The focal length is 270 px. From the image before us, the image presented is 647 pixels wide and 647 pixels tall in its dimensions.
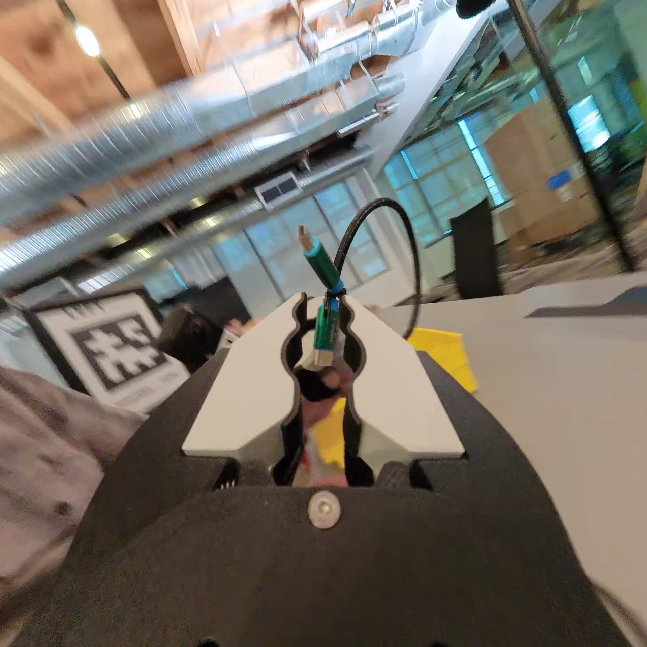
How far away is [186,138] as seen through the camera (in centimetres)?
246.6

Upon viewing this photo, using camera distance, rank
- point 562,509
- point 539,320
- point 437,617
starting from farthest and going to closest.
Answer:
point 539,320, point 562,509, point 437,617

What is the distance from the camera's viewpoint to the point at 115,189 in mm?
2967

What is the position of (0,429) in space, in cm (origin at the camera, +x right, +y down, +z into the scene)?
(-28.4, 9.3, 23.9)

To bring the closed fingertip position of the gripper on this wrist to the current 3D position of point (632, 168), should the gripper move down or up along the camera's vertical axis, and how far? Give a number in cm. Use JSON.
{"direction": "up", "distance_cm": 216.1}

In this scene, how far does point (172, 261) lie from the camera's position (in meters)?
4.720

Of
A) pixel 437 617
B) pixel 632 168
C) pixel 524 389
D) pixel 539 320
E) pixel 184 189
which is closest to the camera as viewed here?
pixel 437 617

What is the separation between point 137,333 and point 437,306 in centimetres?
107.7

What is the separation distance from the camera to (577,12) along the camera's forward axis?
126.37 inches

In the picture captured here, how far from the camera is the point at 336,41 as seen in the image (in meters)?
2.382

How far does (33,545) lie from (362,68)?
453.9 centimetres

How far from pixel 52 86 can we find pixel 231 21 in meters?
1.558

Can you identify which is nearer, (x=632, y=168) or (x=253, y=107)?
(x=253, y=107)

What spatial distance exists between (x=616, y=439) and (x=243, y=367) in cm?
38.7

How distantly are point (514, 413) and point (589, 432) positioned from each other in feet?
0.276

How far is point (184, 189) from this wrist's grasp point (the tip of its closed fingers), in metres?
3.580

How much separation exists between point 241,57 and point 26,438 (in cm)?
372.6

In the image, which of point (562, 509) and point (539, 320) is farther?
point (539, 320)

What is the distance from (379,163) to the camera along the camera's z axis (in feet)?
15.641

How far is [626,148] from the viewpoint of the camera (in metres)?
3.588

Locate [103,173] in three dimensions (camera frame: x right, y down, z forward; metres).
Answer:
(-1.927, -1.317, 2.382)

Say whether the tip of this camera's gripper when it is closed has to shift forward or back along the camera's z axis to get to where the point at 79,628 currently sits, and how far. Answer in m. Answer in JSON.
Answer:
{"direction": "back", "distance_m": 0.116}

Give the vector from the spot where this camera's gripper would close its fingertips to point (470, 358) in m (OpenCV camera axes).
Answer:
(0.321, 0.090, 0.439)

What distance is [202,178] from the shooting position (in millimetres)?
3010

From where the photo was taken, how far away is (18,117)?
224.9 centimetres

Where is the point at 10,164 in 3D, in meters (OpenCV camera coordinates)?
(-2.396, -1.215, 2.081)

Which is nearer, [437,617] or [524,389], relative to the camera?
[437,617]
